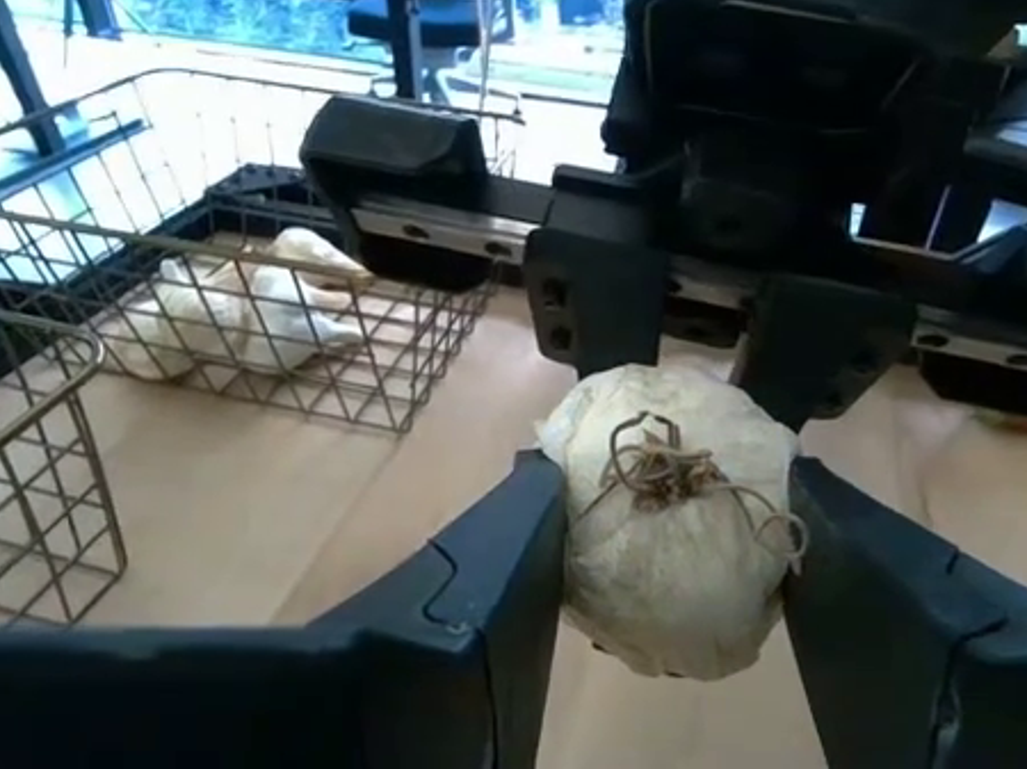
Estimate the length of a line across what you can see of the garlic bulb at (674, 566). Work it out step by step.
Actual size ~ 4.4 cm
Endpoints: (664, 368), (680, 676)
Size in the image = sqrt((680 - 664)**2 + (676 - 368)**2) = 308 px
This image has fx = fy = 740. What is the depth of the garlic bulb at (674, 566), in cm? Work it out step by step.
Distance from the camera = focal length * actual size / size in the image = 740 * 4.4 / 308 = 10.6 cm
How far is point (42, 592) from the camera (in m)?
0.33
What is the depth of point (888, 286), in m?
0.16
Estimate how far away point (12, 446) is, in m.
0.40
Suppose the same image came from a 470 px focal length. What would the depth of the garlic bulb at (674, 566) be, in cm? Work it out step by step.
Distance from the camera = focal length * actual size / size in the image = 470 * 4.4 / 308 = 6.7 cm
